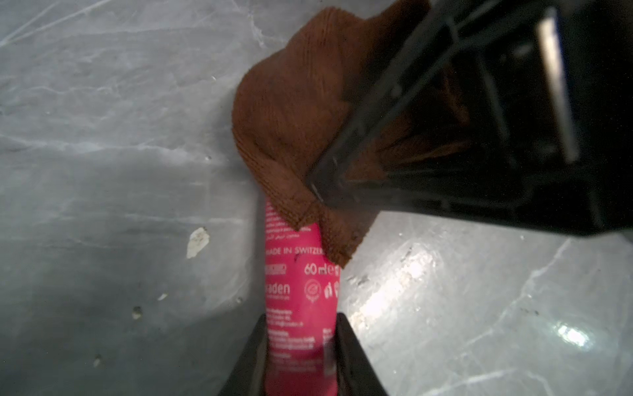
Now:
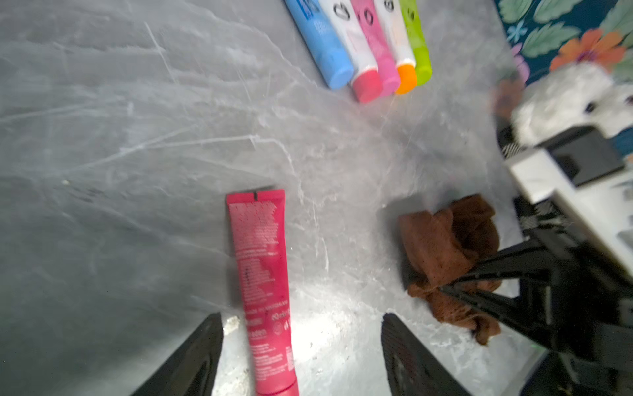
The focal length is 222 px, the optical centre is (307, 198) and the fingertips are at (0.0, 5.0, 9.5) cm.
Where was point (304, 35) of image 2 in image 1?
out of view
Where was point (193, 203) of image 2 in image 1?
[96, 92]
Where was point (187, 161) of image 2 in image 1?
[71, 42]
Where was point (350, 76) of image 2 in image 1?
out of view
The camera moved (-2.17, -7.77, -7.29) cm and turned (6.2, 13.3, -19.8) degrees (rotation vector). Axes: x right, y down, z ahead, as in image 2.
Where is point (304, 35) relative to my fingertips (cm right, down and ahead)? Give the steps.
Same point in image 1: out of view, so can't triangulate
Depth by eye: about 22.7 cm
Right of the camera: about -0.4 cm
Down from the camera: about -15.6 cm
Offset = (right, down, depth) - fingertips = (-0.4, -15.6, 22.7) - (0.0, 5.0, 9.5) = (-0.4, -20.6, 13.2) cm
If I closed now, would that point be between the fingertips? no
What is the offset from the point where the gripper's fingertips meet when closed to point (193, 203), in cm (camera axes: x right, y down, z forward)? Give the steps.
Same point in image 1: (96, 92)
Lens distortion: small
Corrected for the turn = (96, 92) rotated by (-6.2, -13.3, 19.8) degrees = (54, 10)
Disparity in y = 10 - 203 = -193 px
Pixels from centre = 10 - 198 = -188 px
Depth = (focal length * move down - pixels from centre * move ahead) / disparity = (222 * (-7.77) - (-188) * (-7.29)) / (-193) = (-1724.94 - 1370.52) / (-193) = -3095.46 / (-193) = 16.0 cm
Right of the camera = (x - centre x) * depth / focal length = (193 - 307) * 16.0 / 222 = -8.2 cm
Down from the camera = (y - centre y) * depth / focal length = (203 - 198) * 16.0 / 222 = 0.4 cm
Offset = (right, down, depth) - fingertips = (-8.2, 0.4, 16.0) - (0.0, 5.0, 9.5) = (-8.2, -4.6, 6.5) cm
If I closed now, would that point be between the fingertips? no
